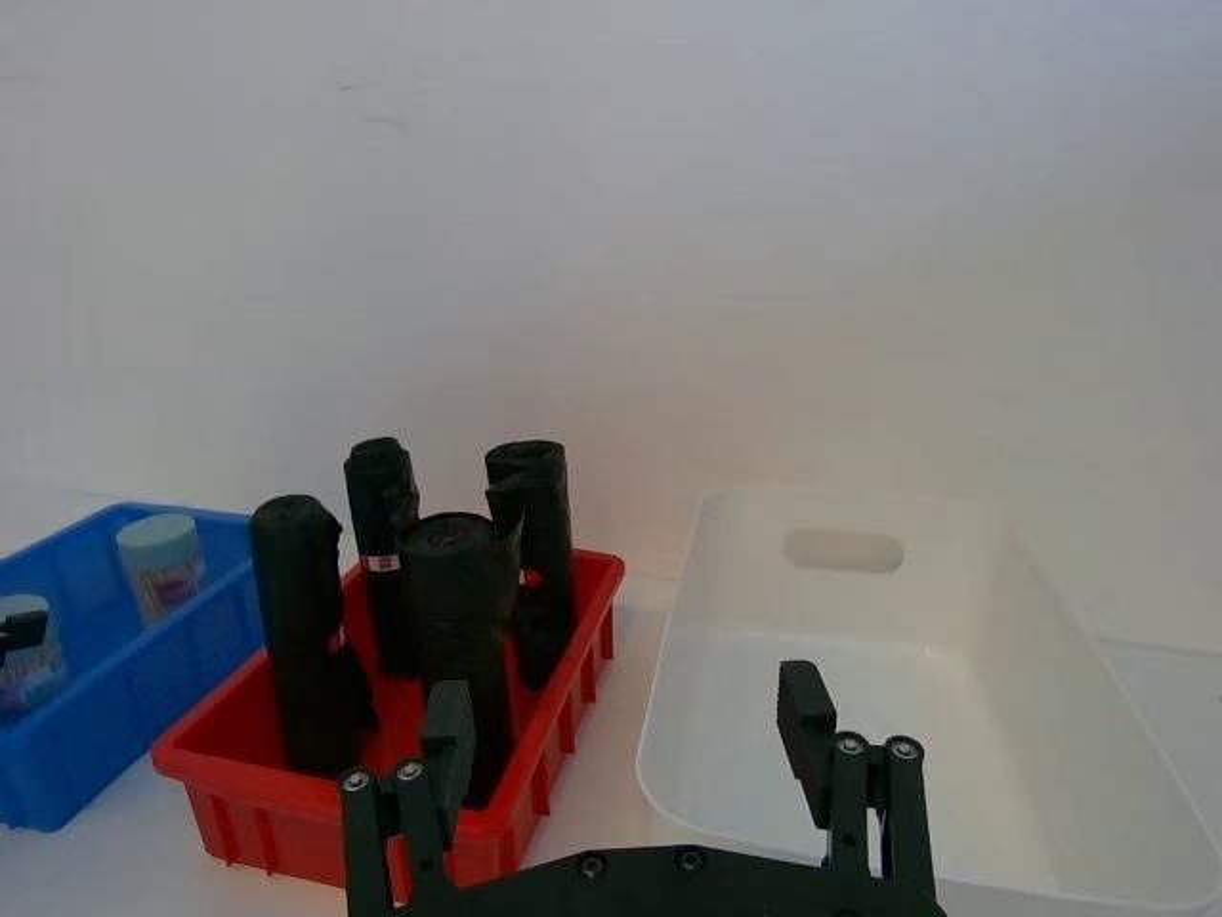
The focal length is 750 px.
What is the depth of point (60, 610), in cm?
54.7
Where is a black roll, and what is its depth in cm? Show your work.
Pixel: (325, 698)
Edge pixels: (268, 643), (343, 630)
Size in pixels = √((343 - 268)² + (643 - 630)²) = 76 px
True size ≈ 3.7 cm
Distance from the camera = focal length × true size / size in pixels = 750 × 3.7 / 76 = 36.5 cm
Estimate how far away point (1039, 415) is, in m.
0.50
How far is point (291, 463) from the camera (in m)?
0.69
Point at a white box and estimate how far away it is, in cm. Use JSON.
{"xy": [930, 621], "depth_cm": 51.1}
